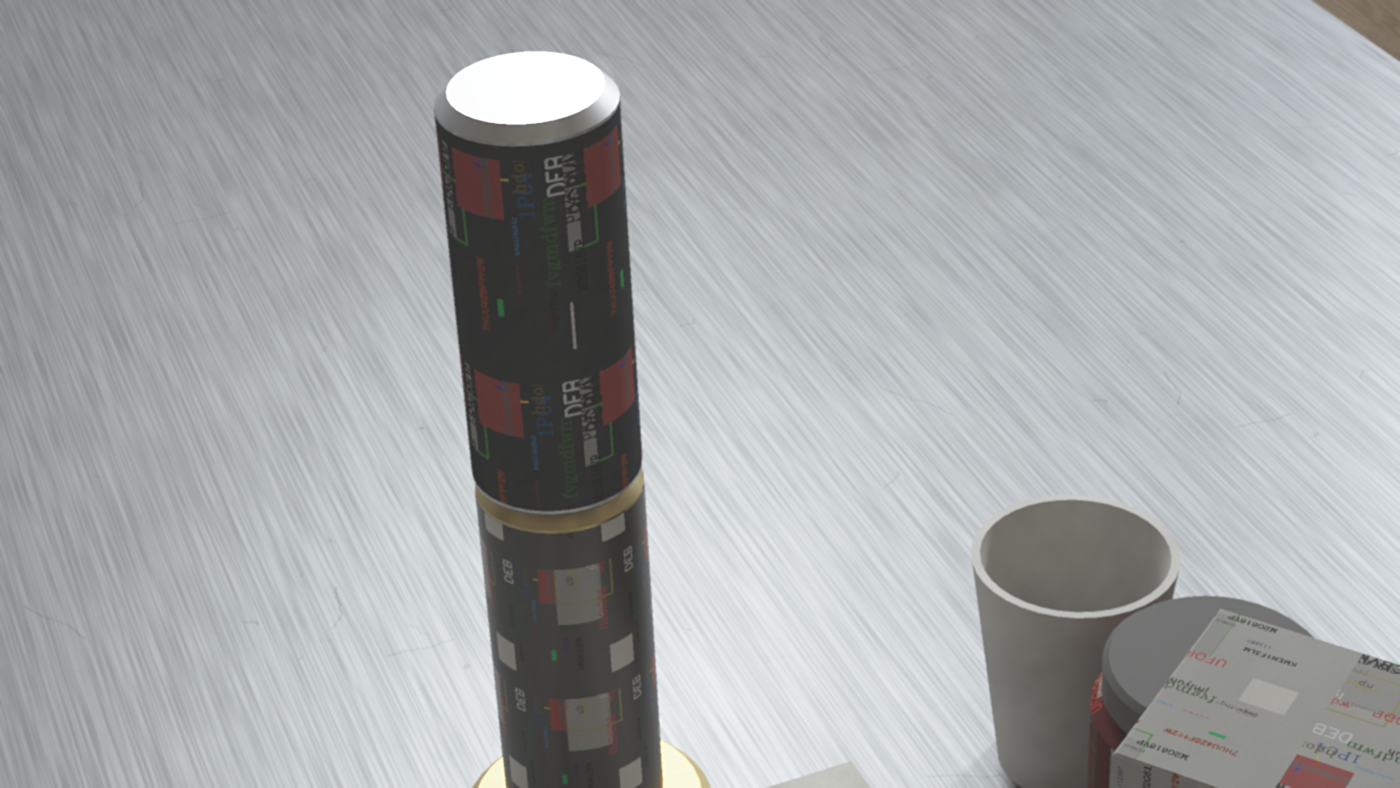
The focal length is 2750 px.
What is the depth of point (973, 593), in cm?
107.3
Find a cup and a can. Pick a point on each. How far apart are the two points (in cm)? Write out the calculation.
Cup: at (1053, 645), depth ≈ 92.3 cm
Can: at (573, 644), depth ≈ 86.0 cm
Gap across the image ≈ 15.8 cm
Depth gap = 92.3 − 86.0 = 6.3 cm
Straight-line distance = √(gap across the image² + depth gap²) = √(15.8² + 6.3²) = 17.0 cm
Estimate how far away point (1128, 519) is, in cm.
96.4
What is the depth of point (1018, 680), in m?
0.943
